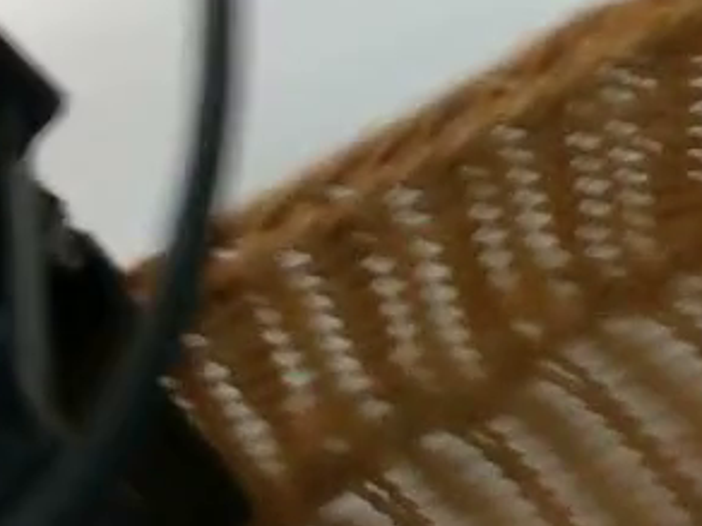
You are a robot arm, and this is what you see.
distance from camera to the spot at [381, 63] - 564 mm
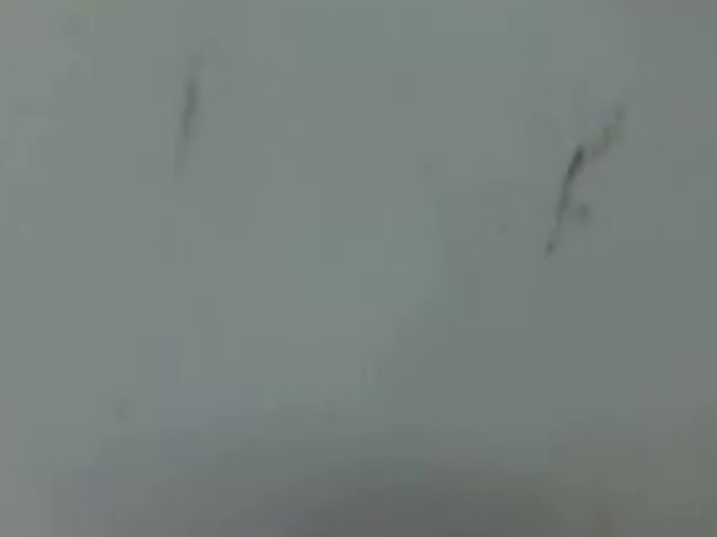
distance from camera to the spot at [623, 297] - 118 mm
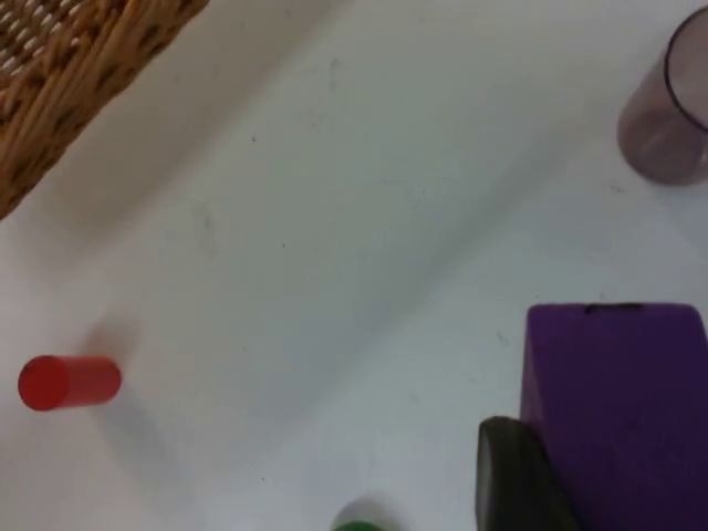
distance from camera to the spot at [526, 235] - 404 mm
